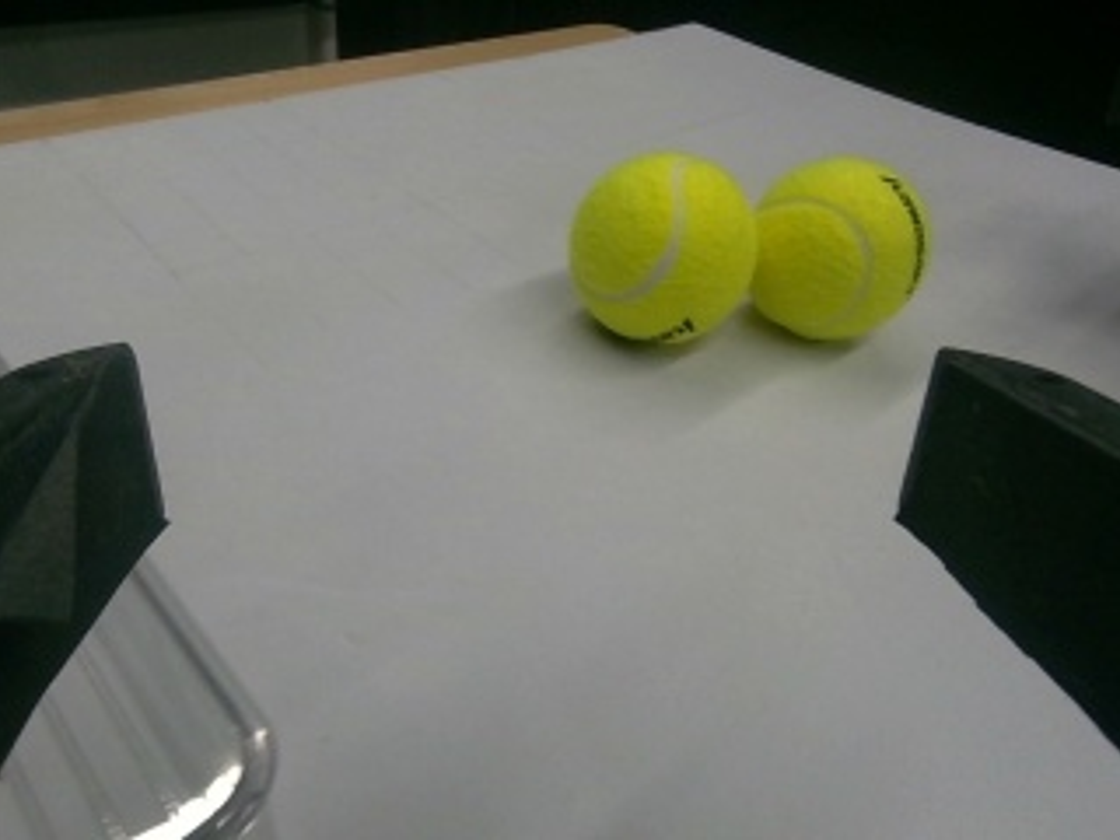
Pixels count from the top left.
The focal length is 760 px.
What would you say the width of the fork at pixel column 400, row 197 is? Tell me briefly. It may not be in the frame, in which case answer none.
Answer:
none
Where in the image can you see any balls? It may not be in the frame, in which case answer none.
Answer:
column 663, row 246
